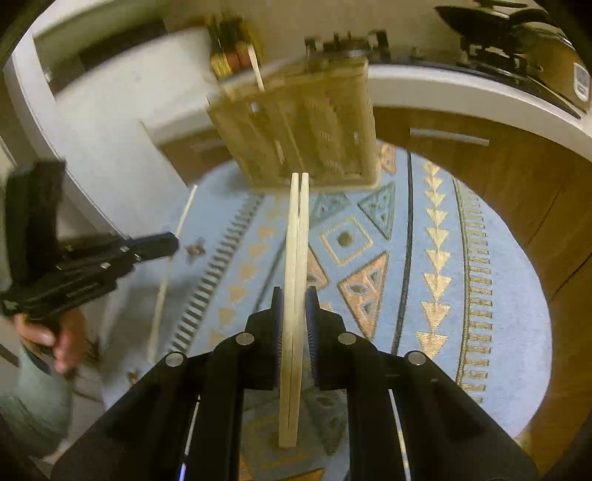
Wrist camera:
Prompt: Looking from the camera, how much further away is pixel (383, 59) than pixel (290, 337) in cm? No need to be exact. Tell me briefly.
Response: Approximately 21cm.

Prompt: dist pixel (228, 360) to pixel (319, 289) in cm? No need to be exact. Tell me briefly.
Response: approx 16cm

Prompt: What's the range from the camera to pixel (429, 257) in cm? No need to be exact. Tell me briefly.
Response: 19cm or so.

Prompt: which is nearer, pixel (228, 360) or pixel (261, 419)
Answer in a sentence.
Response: Pixel (228, 360) is the nearer one.

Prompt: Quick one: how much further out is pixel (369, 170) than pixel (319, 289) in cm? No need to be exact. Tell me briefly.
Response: About 3cm.

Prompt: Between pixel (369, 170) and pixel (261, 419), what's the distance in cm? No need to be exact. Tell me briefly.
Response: Straight line: 28cm.

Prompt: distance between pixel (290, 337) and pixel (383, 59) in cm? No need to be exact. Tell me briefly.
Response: 49cm

